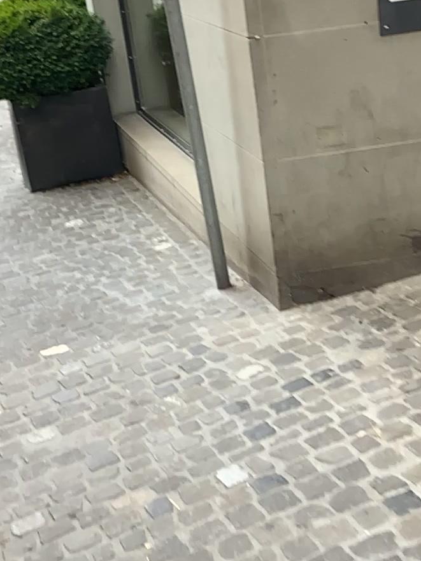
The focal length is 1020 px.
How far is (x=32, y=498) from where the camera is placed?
3.01 m

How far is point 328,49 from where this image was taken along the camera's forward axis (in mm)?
3628

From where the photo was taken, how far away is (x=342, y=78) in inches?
144

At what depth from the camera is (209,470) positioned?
296 centimetres

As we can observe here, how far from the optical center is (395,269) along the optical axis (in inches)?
156

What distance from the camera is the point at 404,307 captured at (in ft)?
12.2

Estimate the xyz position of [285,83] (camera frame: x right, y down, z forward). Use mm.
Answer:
(272, -715, 3674)

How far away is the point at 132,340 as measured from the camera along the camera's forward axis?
13.0 feet

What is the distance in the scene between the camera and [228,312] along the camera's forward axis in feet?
13.3

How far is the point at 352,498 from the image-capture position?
267 cm

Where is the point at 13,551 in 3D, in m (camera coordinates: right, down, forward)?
(-0.51, 0.71, 2.77)
